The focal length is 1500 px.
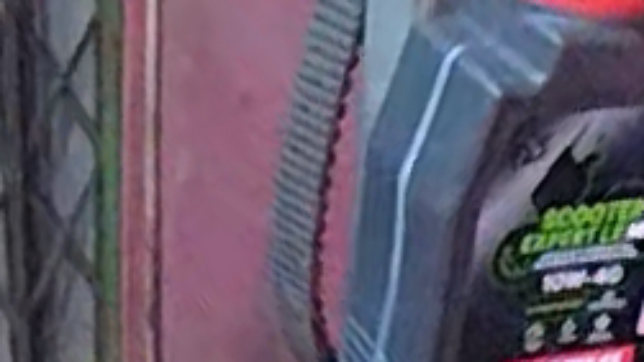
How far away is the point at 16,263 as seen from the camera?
2063 mm

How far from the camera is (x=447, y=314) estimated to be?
1.593 ft

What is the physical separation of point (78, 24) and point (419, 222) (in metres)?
1.489

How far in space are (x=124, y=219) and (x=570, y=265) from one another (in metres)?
1.643

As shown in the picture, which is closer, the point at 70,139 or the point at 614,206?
the point at 614,206

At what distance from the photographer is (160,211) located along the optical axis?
82.29 inches

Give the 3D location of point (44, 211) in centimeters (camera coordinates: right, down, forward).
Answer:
(-37.5, 4.2, 204.2)

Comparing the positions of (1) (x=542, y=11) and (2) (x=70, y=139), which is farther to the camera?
(2) (x=70, y=139)

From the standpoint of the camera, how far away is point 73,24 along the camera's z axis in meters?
1.909

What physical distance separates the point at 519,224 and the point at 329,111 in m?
0.100

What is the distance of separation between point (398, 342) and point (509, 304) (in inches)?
1.58

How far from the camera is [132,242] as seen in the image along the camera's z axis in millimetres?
2090

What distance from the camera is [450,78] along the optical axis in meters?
0.472

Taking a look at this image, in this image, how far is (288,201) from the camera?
564 mm

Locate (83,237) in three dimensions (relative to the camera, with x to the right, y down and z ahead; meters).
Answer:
(-0.331, 0.079, 2.090)

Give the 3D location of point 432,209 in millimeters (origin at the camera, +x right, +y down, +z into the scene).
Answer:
(36, 9, 480)

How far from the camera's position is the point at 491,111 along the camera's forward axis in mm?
453

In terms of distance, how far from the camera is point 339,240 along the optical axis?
558 millimetres

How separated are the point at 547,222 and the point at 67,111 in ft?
5.101

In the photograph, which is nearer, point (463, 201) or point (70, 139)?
point (463, 201)

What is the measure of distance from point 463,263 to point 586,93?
0.066 m
